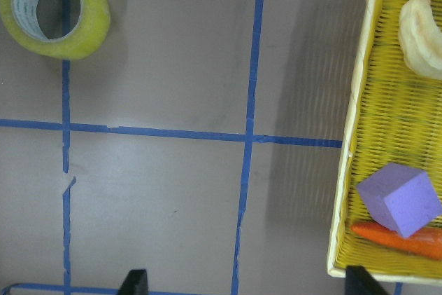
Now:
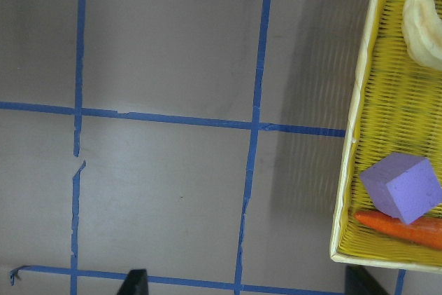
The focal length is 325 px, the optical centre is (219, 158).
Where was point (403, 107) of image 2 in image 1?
[400, 116]
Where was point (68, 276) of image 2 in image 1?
[62, 293]
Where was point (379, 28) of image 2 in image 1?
[375, 36]
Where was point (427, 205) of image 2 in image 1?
[425, 218]
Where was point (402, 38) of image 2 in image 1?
[398, 46]
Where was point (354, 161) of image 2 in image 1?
[350, 172]
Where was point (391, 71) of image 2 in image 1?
[387, 80]
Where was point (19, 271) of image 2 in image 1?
[11, 289]
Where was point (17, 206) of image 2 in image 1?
[7, 224]
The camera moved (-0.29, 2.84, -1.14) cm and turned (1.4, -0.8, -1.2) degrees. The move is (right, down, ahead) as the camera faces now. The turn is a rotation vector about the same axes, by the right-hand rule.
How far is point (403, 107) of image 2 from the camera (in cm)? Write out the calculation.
Same point in image 1: (400, 116)
Lens distortion: small
Corrected for the turn = (400, 116) rotated by (-1.4, 0.8, 1.2) degrees = (406, 128)
Shift in y = 128 − 107 = 21 px
Pixels from centre = 128 − 158 = -30 px
Depth = (focal length × move down − pixels from centre × move ahead) ÷ shift = (325 × 2.84 − (-30) × (-1.14)) ÷ 21 = (923 − 34.2) ÷ 21 = 888.8 ÷ 21 = 42.3 cm
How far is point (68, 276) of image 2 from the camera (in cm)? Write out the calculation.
Same point in image 1: (62, 293)
Lens distortion: small
Corrected for the turn = (62, 293) rotated by (-1.4, 0.8, 1.2) degrees = (63, 298)
Shift in y = 298 − 276 = 22 px
Pixels from centre = 298 − 158 = 140 px
Depth = (focal length × move down − pixels from centre × move ahead) ÷ shift = (325 × 2.84 − 140 × (-1.14)) ÷ 22 = (923 − (-159.6)) ÷ 22 = 1082.6 ÷ 22 = 49.2 cm
